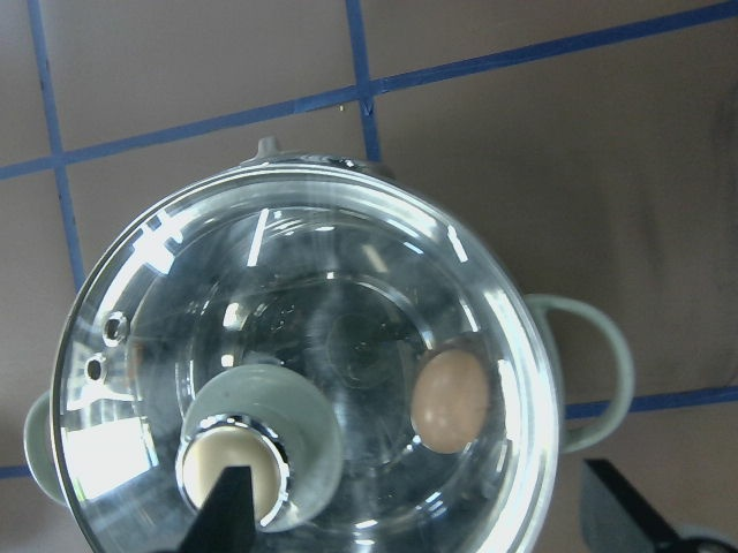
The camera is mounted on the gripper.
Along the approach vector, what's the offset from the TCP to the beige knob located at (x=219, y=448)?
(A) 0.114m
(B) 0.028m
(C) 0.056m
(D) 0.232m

B

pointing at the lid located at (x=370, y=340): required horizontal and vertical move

0.013m to the left / 0.006m up

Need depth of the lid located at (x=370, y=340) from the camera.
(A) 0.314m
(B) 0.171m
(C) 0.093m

A

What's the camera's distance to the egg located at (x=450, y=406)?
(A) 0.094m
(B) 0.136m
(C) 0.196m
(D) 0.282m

D

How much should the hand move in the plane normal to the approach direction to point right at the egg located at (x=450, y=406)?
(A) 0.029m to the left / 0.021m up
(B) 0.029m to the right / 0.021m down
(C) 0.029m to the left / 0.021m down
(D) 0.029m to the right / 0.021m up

B

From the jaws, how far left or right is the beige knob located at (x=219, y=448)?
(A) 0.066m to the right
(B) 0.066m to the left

B

